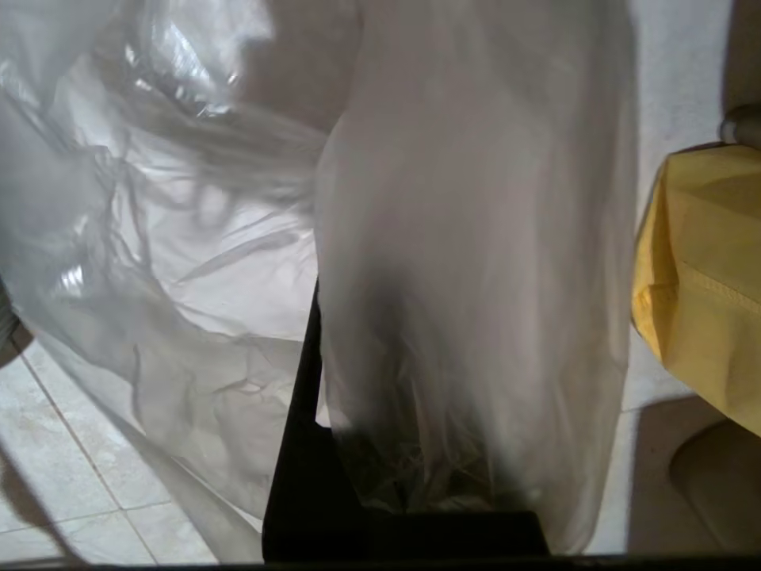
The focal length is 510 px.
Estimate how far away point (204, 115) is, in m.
0.261
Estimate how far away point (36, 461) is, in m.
0.450
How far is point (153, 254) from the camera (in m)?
0.303
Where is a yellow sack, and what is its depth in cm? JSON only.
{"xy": [733, 243], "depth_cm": 28.6}
